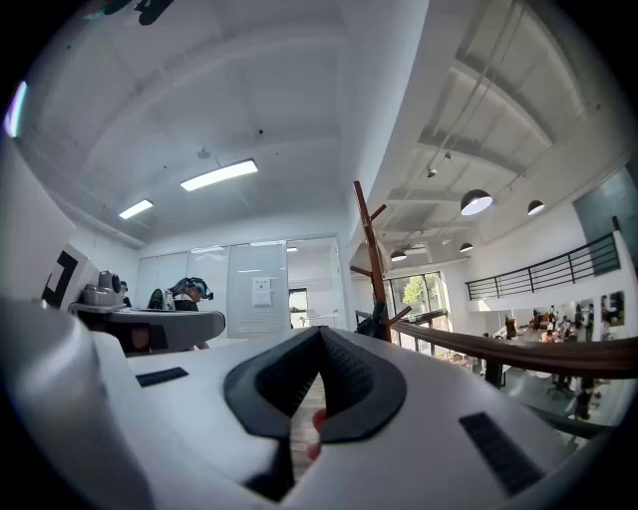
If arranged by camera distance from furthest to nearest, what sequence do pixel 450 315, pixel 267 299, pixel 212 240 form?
pixel 450 315 > pixel 212 240 > pixel 267 299

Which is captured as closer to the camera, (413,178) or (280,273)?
(280,273)

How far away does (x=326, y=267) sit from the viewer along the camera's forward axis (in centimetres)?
539.8

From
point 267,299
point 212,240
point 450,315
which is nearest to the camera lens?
point 267,299

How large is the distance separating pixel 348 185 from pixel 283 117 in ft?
4.927

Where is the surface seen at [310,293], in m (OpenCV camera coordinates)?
(-0.395, 1.483, 5.505)

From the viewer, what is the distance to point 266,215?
2895 mm

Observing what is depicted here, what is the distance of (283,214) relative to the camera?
9.478 feet

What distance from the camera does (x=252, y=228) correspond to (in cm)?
281.2

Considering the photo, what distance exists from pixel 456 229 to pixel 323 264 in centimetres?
581.6

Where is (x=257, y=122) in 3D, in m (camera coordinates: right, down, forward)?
(-0.979, -2.038, 1.783)

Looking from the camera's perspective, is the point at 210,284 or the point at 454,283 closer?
the point at 210,284

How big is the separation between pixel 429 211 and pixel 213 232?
19.497ft

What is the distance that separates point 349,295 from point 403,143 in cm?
212.5

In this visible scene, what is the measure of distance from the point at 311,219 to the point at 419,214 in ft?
11.974

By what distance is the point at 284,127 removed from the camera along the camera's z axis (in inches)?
75.70

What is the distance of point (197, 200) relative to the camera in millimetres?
2976

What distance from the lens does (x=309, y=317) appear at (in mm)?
4483

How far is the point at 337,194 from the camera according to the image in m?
2.993

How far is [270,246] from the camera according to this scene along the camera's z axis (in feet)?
8.829

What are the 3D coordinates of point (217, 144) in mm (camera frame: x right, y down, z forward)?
(-1791, -1890, 1968)

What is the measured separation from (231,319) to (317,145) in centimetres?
335.6

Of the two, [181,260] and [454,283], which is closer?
[181,260]
